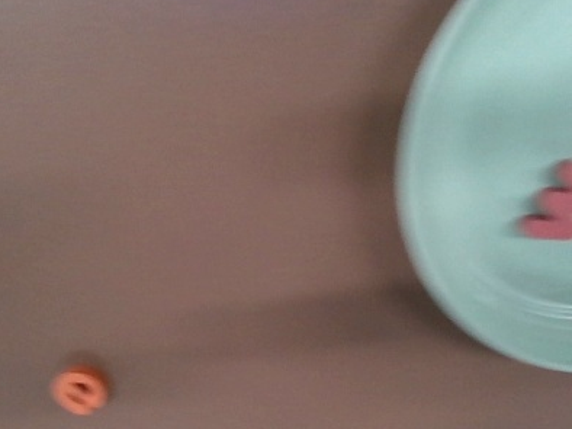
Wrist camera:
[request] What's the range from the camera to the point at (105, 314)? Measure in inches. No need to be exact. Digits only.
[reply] 11
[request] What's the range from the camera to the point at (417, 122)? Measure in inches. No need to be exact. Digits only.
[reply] 9
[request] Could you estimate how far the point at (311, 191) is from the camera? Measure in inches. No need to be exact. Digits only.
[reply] 10
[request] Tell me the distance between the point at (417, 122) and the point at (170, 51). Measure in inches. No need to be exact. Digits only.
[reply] 4
